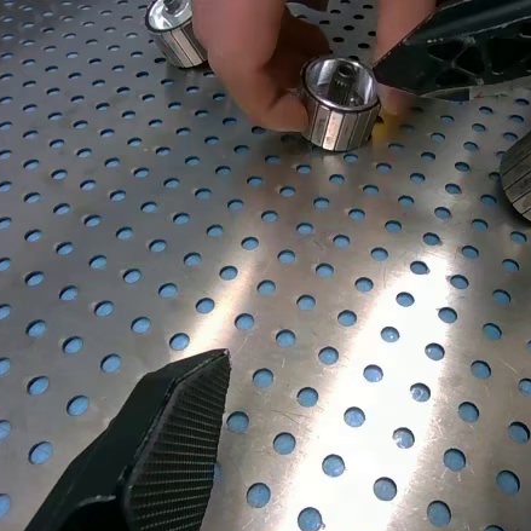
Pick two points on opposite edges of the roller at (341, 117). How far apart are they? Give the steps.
Actual size ≈ 3.9 cm
Opposite edges: (336, 57), (344, 152)
Size in pixels = sqrt((344 - 336)^2 + (152 - 57)^2) = 95 px
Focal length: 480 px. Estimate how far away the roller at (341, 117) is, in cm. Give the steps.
Depth = focal length * actual size / size in pixels = 480 * 3.9 / 95 = 19.7 cm
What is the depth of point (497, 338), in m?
0.17
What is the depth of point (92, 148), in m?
0.22
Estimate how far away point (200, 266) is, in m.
0.18
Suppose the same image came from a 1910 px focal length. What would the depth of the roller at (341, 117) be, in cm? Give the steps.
Depth = focal length * actual size / size in pixels = 1910 * 3.9 / 95 = 78.4 cm
